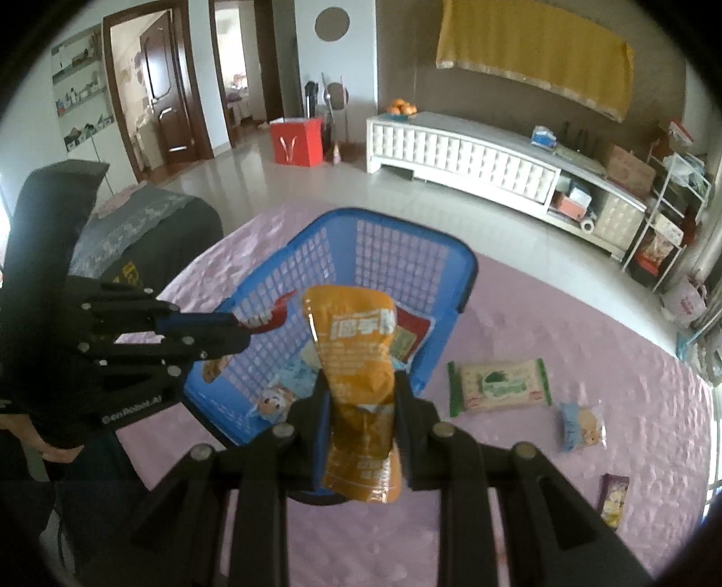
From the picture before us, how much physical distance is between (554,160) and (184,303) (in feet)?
5.15

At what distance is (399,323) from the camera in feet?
1.11

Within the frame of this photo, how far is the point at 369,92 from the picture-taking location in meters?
1.50

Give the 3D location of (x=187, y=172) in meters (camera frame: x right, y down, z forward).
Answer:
(-1.747, -1.345, 2.120)

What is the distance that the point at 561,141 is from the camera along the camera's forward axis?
1076 millimetres

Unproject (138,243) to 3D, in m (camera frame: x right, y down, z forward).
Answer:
(-0.598, -0.170, 0.545)

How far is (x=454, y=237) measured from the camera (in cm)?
26.7

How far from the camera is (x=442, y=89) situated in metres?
1.29

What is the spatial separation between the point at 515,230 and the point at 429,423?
1461 millimetres

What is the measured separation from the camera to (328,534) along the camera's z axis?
196 mm

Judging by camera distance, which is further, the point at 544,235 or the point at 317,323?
the point at 544,235

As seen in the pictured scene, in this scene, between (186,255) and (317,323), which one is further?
(186,255)

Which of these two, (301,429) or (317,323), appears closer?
(301,429)

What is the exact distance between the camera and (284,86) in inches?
93.60

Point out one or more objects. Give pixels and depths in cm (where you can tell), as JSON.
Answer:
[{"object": "blue slatted basket", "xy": [397, 218]}, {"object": "purple packet", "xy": [613, 499]}, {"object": "red packet", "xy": [266, 318], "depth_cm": 16.8}, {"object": "green-edged packet", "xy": [498, 389], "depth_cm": 27.7}, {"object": "light blue packet", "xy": [580, 427], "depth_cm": 22.3}, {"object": "orange snack packet", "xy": [356, 348], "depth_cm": 10.7}]

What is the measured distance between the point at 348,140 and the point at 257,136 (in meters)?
1.54

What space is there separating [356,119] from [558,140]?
1.40 m

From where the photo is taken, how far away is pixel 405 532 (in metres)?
0.20
